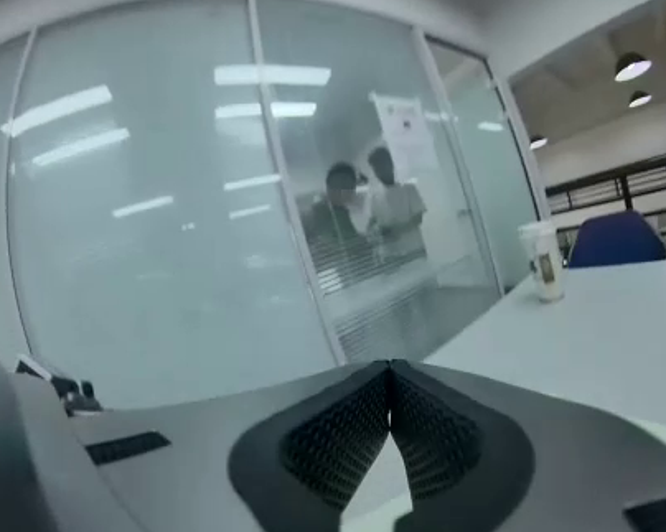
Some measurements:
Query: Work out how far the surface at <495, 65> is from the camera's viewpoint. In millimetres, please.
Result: 1441
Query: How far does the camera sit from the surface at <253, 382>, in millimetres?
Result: 859
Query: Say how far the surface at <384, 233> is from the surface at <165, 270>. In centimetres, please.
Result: 83.6
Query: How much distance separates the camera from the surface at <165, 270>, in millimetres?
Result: 783
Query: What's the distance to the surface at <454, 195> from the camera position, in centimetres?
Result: 121.1
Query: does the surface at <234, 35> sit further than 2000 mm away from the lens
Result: no
